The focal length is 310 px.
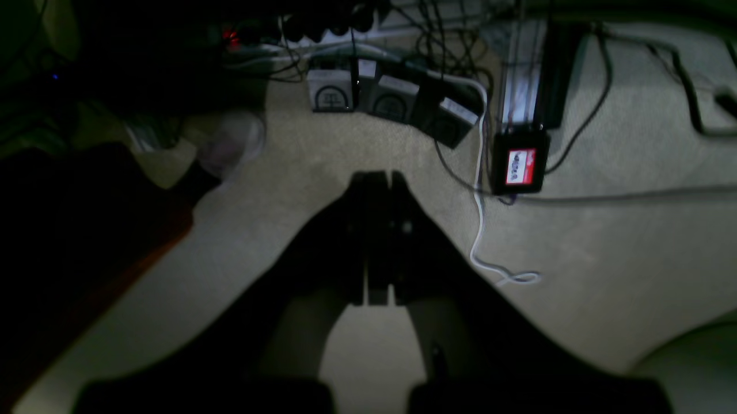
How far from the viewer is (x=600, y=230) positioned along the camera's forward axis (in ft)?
1.037

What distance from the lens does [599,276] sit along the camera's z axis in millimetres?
341

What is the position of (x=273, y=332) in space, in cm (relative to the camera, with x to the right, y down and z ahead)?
(-1.9, 2.3, 5.9)

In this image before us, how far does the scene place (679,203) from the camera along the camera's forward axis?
0.291 metres

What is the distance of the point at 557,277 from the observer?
1.146ft

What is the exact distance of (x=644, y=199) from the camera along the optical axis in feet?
0.966

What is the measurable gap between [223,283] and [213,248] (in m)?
0.057

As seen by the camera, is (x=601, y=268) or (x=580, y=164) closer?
(x=580, y=164)

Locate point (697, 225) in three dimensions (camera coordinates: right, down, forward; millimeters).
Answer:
(314, 15, 299)

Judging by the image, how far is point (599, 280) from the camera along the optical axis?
34.5 cm

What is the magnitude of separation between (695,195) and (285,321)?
388 mm

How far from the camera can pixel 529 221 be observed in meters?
0.322

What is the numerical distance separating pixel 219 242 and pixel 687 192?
1.557 feet

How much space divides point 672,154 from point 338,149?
0.296 metres

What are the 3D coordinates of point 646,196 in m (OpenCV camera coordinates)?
(0.257, -0.013, 0.293)

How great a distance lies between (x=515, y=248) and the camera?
1.117 feet

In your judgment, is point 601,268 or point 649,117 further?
point 601,268

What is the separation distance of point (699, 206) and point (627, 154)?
0.312ft

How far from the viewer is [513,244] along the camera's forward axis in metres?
0.338

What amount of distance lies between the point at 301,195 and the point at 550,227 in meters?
0.258
